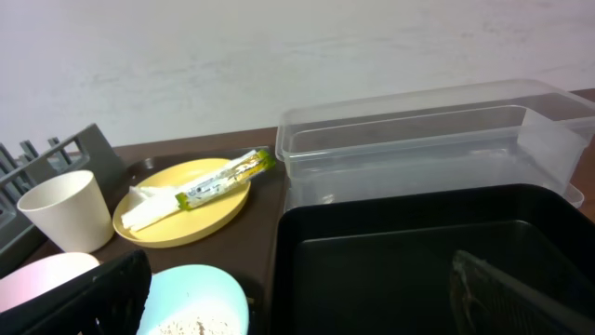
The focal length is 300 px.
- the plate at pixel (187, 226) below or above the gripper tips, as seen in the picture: above
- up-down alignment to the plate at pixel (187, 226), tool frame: 16 centimeters down
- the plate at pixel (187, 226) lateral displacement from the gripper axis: 14 centimeters left
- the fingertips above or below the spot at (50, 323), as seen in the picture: above
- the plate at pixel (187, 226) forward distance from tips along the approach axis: 24 centimeters
